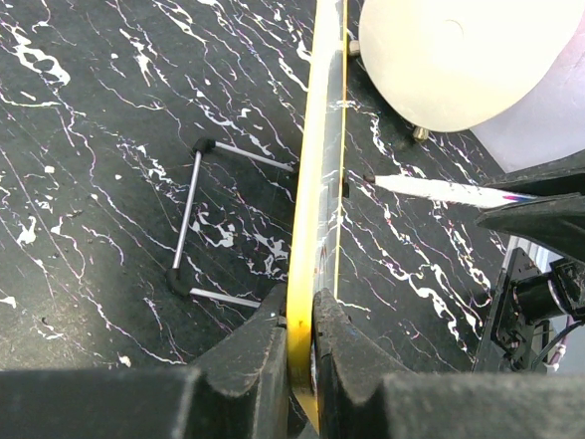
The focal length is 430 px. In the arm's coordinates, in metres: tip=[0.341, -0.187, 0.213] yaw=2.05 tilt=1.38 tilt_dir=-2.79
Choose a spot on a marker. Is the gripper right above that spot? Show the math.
Marker: pixel (487, 198)
Where the gripper would land: (137, 375)
Gap right in the picture ≈ 0.098 m
Gap up in the picture ≈ 0.065 m
Picture right, in the arm's axes = (cos(yaw), sin(yaw)) = (cos(2.05), sin(2.05)) = (-0.461, 0.887)
Picture up, in the arm's axes = (-sin(yaw), cos(yaw)) = (-0.887, -0.461)
Move = gap right · picture right + gap up · picture up = 0.098 · (-0.461, 0.887) + 0.065 · (-0.887, -0.461) = (-0.103, 0.057) m
New position = tip + move = (0.341, -0.187) + (-0.103, 0.057) = (0.238, -0.130) m
Distance to move = √((-0.103)² + 0.057²) = 0.118 m
Lined up (within 0.02 m)? 0.118 ≥ 0.02, so no
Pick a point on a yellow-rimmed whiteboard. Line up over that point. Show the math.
Yellow-rimmed whiteboard: pixel (313, 258)
Where the gripper would land: (137, 375)
Gap right in the picture ≈ -0.013 m (measured parallel to the ground, though from here the point appears right of the landing spot)
Gap up in the picture ≈ 0.000 m
Picture right, in the arm's axes = (cos(yaw), sin(yaw)) = (cos(2.05), sin(2.05)) = (-0.461, 0.887)
Picture up, in the arm's axes = (-sin(yaw), cos(yaw)) = (-0.887, -0.461)
Move = gap right · picture right + gap up · picture up = -0.013 · (-0.461, 0.887) + 0.000 · (-0.887, -0.461) = (0.006, -0.012) m
New position = tip + move = (0.341, -0.187) + (0.006, -0.012) = (0.347, -0.199) m
Distance to move = √(0.006² + (-0.012)²) = 0.013 m
Lined up to begin with (within 0.02 m)? 0.013 < 0.02, so yes
